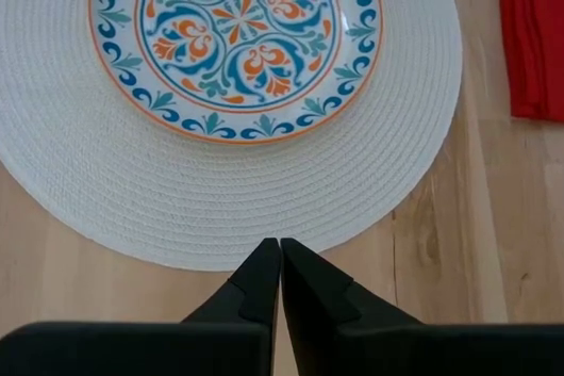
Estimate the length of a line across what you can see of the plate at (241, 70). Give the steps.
True span ≈ 17.8 cm
Edge pixels: (108, 71), (371, 71)
Apparent span = 371 - 108 = 263 px
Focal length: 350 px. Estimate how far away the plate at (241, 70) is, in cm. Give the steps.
Distance = focal length · true span / apparent span = 350 · 17.8 / 263 = 23.7 cm
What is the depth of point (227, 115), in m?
0.23
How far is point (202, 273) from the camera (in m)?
0.22
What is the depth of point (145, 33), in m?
0.24
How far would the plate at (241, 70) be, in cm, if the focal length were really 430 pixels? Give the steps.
Distance = focal length · true span / apparent span = 430 · 17.8 / 263 = 29.1 cm
